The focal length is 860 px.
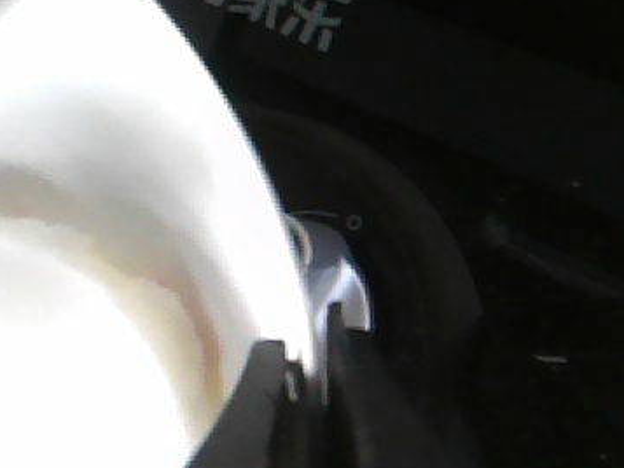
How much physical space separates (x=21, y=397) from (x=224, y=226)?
0.139 feet

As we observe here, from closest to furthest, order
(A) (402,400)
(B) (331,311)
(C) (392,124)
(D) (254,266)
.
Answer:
(A) (402,400), (D) (254,266), (B) (331,311), (C) (392,124)

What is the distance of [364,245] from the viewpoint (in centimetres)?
19.3

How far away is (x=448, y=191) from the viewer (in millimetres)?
191

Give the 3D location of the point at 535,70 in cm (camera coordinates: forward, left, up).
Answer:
(18.8, -4.9, 3.6)

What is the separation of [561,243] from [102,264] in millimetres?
100

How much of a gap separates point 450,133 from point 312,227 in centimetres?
4.2

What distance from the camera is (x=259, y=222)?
11.5cm

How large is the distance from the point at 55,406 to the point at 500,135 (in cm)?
10.9

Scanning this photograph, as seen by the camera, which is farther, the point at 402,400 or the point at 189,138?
the point at 189,138

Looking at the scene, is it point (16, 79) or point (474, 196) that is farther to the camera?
point (474, 196)

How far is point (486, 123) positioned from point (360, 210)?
0.111ft

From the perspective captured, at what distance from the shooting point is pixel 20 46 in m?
0.125

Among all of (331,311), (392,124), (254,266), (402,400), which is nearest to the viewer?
(402,400)

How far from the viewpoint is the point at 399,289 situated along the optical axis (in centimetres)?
19.2

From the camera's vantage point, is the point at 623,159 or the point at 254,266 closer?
the point at 254,266

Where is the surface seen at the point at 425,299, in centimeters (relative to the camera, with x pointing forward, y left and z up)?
(19.0, -2.5, -1.4)

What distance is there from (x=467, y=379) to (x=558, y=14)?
0.082 meters

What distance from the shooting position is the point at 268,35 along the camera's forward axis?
20.9 centimetres

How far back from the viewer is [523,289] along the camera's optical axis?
0.184 m

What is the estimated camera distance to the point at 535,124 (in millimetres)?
187

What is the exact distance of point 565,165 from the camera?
18.4cm

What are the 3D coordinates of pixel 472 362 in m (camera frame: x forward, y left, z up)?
(0.186, -0.034, -0.027)
